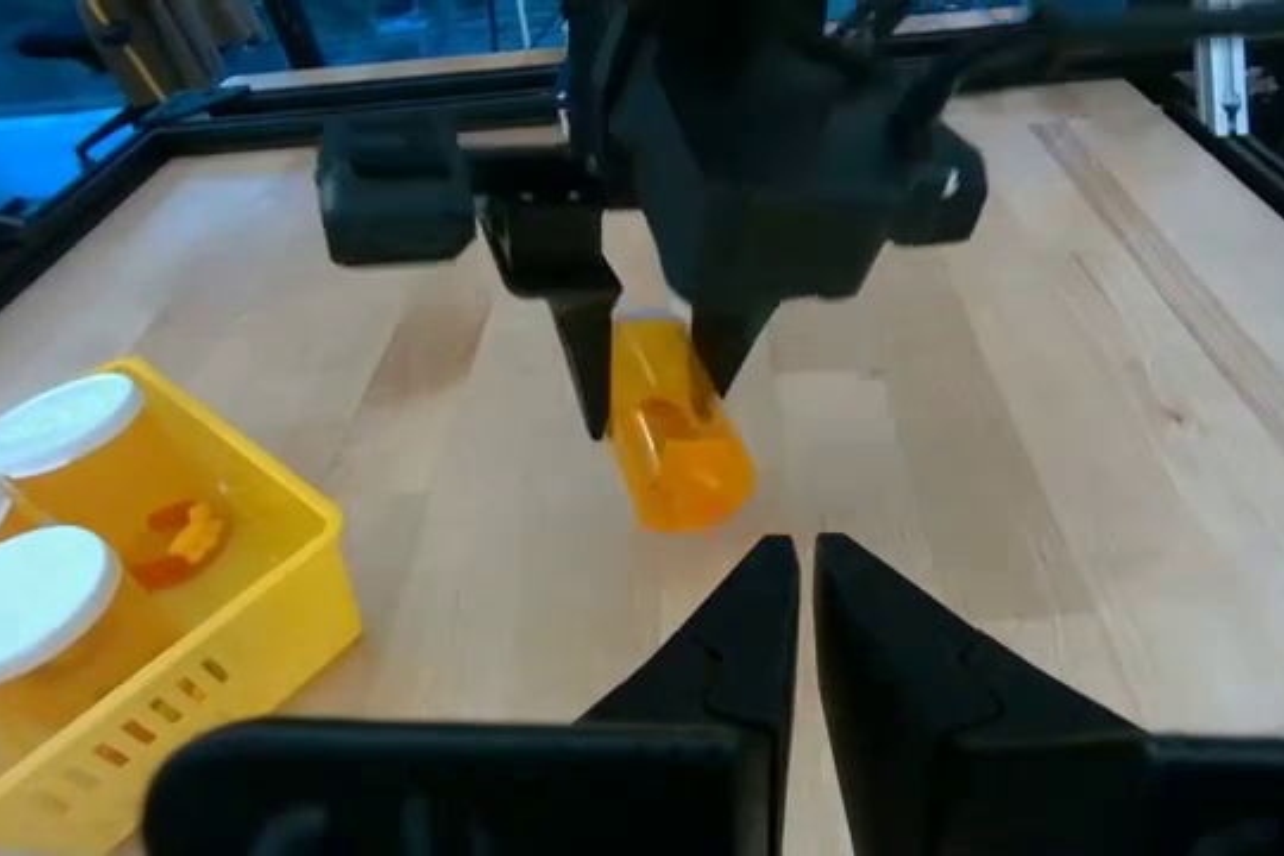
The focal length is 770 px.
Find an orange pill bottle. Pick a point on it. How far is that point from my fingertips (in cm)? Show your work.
Where the fingertips would meet: at (782, 570), depth ≈ 11.0 cm
Orange pill bottle: at (664, 433), depth ≈ 24.7 cm
Forward = object depth - fingertip depth = 24.7 - 11.0 = 13.7 cm
Right of the fingertips ≈ -2.5 cm
Down from the fingertips ≈ -2.0 cm
Total distance = sqrt(forward^2 + right^2 + down^2) = sqrt(13.7^2 + (-2.5)^2 + (-2.0)^2) = 14.1 cm
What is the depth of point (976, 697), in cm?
6.1
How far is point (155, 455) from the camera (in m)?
0.265
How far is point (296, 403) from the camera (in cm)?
35.3
